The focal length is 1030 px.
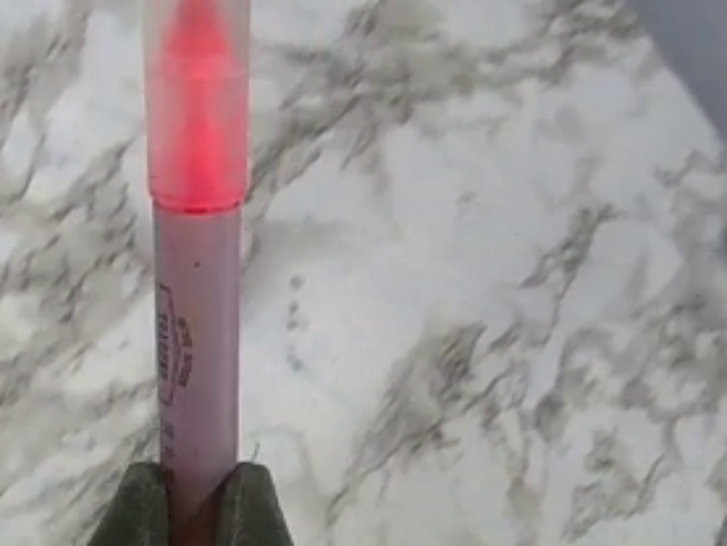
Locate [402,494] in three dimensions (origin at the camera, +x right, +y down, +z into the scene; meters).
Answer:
(0.015, 0.088, 0.406)

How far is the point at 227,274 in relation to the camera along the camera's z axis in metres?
0.13

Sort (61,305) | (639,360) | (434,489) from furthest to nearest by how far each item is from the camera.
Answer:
1. (639,360)
2. (434,489)
3. (61,305)

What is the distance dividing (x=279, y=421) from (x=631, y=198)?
29.5 cm

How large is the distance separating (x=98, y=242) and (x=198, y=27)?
262mm

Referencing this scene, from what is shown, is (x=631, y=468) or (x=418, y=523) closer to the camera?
(x=418, y=523)

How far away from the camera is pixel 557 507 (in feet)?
1.50

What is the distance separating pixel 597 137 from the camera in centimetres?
60.3

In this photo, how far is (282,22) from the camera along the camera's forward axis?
0.48m

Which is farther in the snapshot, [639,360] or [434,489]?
[639,360]

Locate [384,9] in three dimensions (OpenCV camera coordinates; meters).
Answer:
(0.009, -0.131, 0.531)

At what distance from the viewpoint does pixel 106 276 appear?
1.196ft

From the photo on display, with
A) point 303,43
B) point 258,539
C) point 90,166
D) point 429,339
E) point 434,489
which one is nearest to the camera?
point 258,539

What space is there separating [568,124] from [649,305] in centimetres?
11.0

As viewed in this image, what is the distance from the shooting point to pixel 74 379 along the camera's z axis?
0.34 meters

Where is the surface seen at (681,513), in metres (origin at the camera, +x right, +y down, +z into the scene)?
(0.153, 0.117, 0.510)

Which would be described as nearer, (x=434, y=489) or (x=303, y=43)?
(x=434, y=489)

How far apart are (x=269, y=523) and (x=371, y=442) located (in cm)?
29.3

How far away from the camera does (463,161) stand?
51.9 cm

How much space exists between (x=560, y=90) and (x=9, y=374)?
1.241ft

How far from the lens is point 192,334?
131 mm

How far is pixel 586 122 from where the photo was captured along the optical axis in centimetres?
60.4

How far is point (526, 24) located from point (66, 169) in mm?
323
